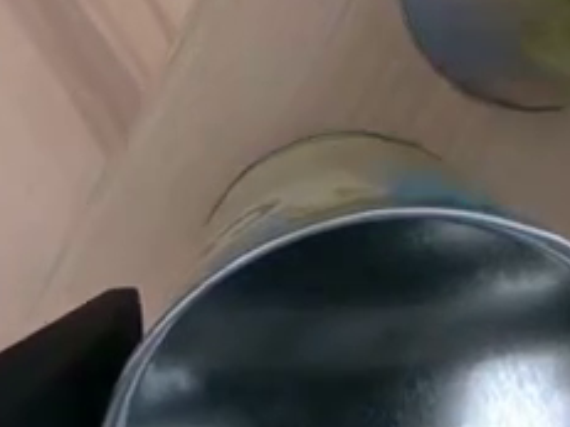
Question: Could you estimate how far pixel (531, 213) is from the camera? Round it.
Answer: Its depth is about 20 centimeters.

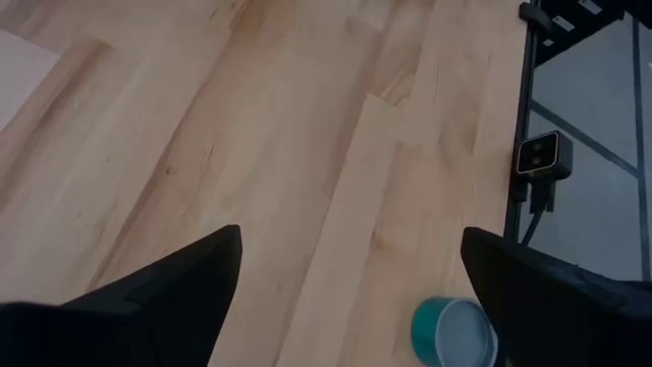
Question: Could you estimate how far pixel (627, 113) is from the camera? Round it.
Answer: Its depth is about 212 centimeters.

